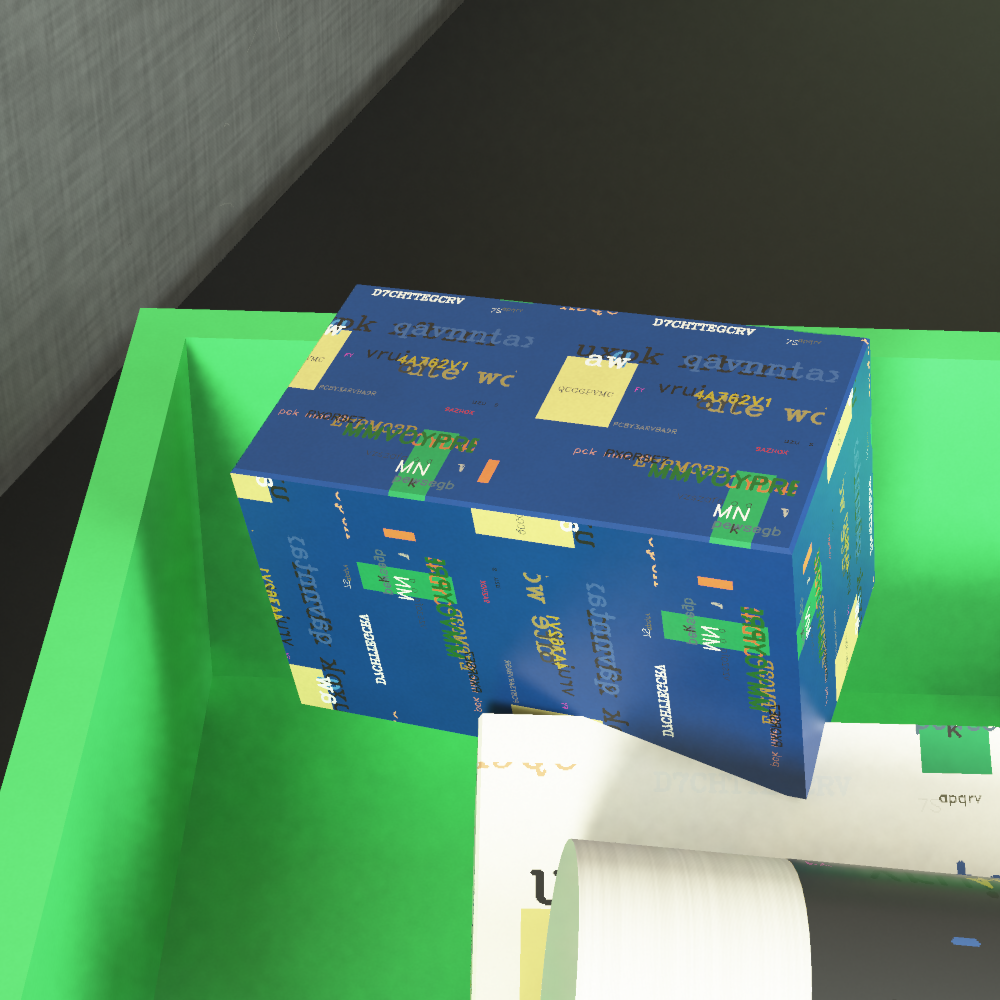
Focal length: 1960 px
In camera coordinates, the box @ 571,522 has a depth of 37.9 cm.
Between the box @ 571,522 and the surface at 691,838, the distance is 7.7 cm.
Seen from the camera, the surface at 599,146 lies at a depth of 85.7 cm.
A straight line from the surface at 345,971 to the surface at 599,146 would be 46.5 cm long.
